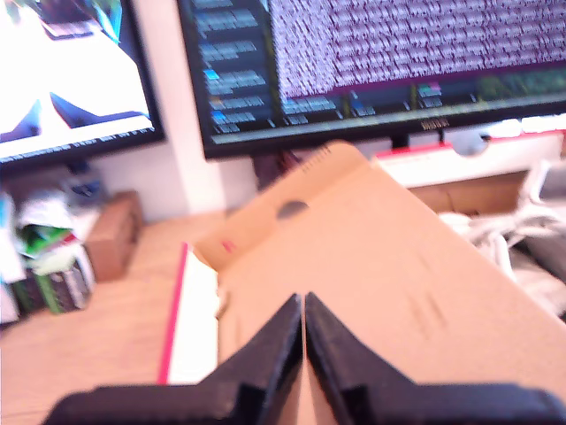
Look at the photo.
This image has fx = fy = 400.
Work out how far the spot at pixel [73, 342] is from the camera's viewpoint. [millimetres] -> 359 mm.
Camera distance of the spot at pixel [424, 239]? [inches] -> 10.2 in.
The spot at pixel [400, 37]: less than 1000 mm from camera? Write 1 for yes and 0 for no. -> 1
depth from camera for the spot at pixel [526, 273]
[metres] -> 0.300 m.
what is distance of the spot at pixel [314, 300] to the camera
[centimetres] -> 12.5 cm.
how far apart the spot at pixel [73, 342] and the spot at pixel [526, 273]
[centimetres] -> 38.1 cm.
